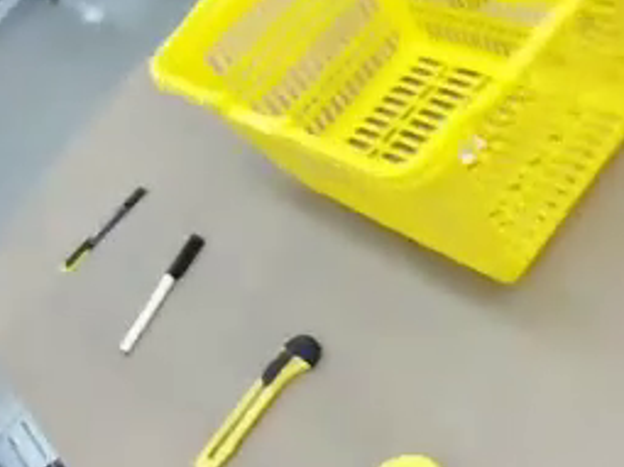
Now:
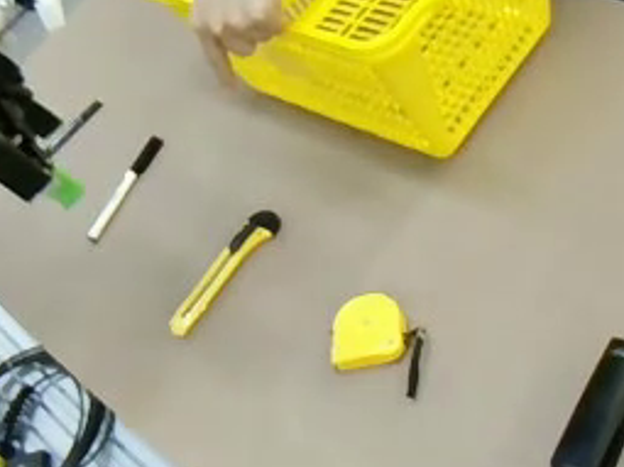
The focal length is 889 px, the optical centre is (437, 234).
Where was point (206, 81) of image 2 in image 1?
[253, 171]
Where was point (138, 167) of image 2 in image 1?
[176, 270]
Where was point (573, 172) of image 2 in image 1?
out of view
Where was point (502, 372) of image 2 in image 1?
out of view
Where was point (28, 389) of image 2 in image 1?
out of view
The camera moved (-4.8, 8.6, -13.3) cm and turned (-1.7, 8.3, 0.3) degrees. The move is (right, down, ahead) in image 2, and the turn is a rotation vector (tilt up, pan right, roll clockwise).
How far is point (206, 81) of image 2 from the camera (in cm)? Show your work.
Same point in image 1: (253, 171)
Lens distortion: too large to triangulate
Depth: about 98.4 cm
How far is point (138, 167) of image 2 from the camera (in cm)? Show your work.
Same point in image 1: (176, 270)
Lens distortion: too large to triangulate
Depth: about 93.1 cm
